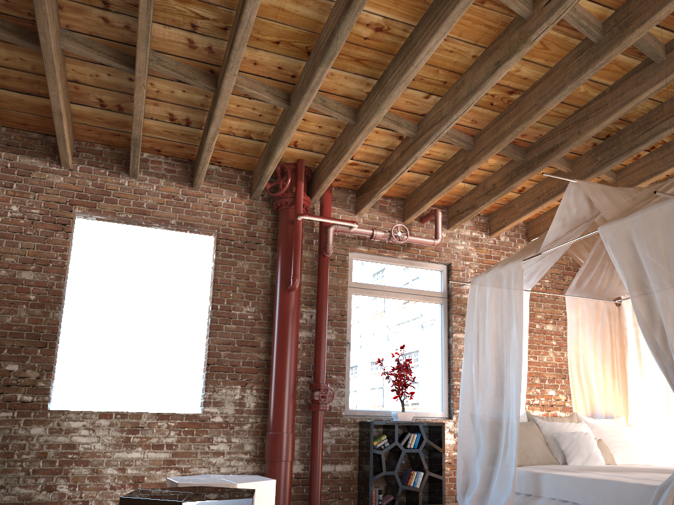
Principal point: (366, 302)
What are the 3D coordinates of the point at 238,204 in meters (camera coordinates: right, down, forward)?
(-1.31, -1.01, 5.96)

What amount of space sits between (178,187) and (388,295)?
2488mm

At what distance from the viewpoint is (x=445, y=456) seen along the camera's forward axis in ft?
20.7

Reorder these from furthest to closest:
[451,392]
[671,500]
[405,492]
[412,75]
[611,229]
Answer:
[451,392] > [405,492] > [412,75] > [611,229] > [671,500]

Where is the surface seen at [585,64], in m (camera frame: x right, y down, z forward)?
(1.55, -1.68, 4.11)

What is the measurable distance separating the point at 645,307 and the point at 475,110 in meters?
2.36

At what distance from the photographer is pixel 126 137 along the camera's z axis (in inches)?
212

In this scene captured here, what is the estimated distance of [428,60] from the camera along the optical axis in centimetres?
436

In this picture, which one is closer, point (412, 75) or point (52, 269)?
point (412, 75)

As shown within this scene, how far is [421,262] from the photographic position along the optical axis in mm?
6785

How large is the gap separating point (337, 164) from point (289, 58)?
1.19m

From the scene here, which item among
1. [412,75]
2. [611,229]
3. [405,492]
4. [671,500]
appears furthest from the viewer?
[405,492]

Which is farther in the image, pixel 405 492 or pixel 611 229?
pixel 405 492

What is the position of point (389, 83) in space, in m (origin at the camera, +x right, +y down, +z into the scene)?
(0.17, -1.65, 4.36)

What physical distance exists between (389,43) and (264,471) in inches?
154

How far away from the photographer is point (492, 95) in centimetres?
479

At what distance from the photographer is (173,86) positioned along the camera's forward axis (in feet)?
15.3

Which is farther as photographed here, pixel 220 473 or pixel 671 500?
pixel 220 473

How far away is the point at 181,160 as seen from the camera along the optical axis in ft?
19.0

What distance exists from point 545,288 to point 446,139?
9.46 ft

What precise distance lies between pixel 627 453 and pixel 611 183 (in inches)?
109

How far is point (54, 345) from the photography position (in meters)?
5.07

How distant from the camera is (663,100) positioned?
4.87 meters
